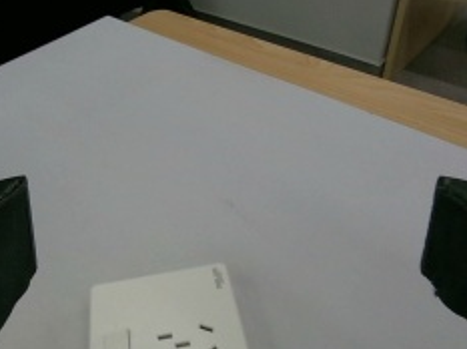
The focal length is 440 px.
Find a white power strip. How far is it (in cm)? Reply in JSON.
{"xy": [169, 345], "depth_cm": 23.4}
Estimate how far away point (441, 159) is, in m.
0.358
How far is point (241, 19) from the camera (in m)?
1.730
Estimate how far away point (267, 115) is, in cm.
42.3
